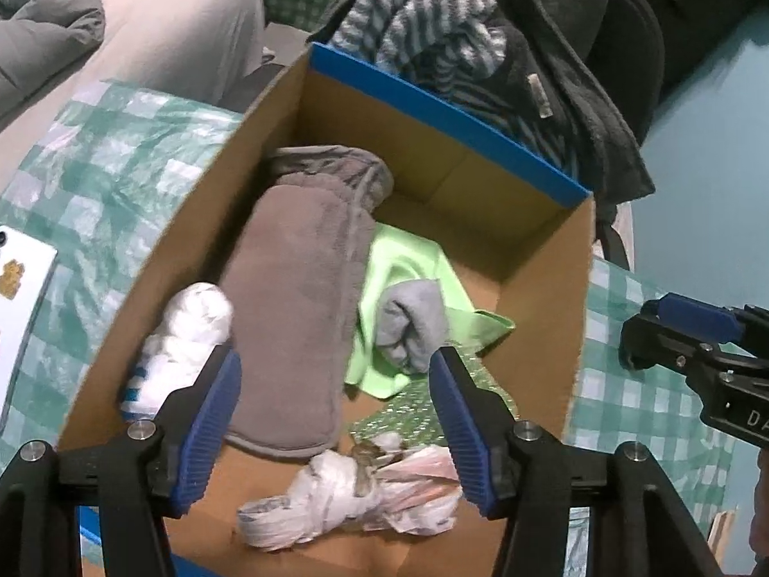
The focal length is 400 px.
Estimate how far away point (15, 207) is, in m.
0.255
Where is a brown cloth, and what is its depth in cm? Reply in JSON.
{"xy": [297, 266], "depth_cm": 23.7}
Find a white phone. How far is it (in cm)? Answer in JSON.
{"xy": [8, 285], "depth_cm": 23.1}
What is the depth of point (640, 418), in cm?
30.4
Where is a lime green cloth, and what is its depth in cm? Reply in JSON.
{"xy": [400, 257], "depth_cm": 30.8}
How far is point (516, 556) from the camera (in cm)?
4.4
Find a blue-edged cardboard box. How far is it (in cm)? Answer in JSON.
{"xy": [511, 222], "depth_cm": 29.9}
